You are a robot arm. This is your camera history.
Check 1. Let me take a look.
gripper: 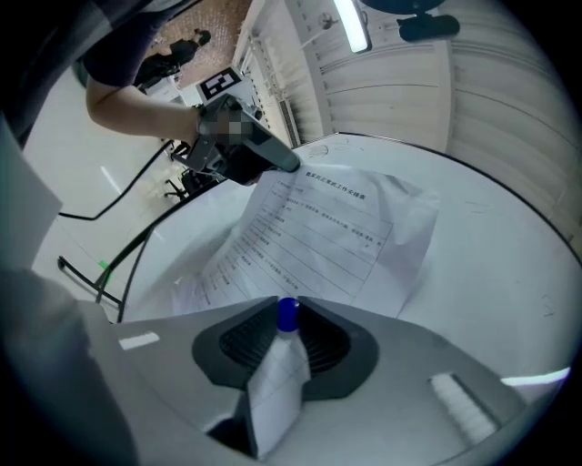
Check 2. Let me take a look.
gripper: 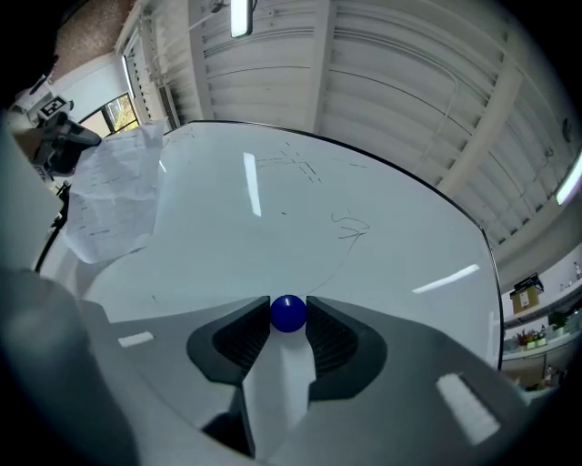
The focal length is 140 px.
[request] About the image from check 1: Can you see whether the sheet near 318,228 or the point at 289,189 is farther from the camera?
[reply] the point at 289,189
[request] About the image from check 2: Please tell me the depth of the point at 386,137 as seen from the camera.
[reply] 105.5 centimetres
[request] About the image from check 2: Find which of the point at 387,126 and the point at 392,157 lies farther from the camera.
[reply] the point at 392,157
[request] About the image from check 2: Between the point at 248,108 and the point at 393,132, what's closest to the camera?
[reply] the point at 393,132
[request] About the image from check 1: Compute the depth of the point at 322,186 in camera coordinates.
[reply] 16.9 centimetres
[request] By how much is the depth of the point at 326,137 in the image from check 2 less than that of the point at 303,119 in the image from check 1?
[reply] 110.9 centimetres
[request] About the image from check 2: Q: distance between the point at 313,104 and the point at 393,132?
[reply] 83.6 centimetres
